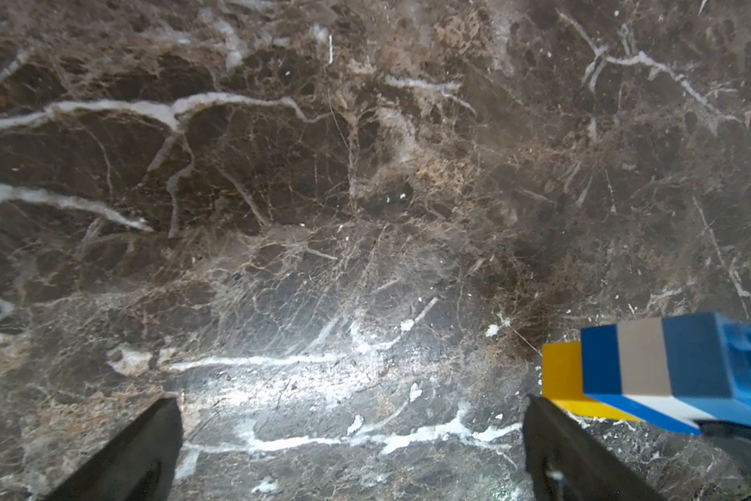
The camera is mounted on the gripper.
Measured left/right from the fingertips, the blue block at (695, 368) sits 14 centimeters right.
Only counting the approach direction, the blue block at (695, 368) is forward of the fingertip plane by 4 centimeters.
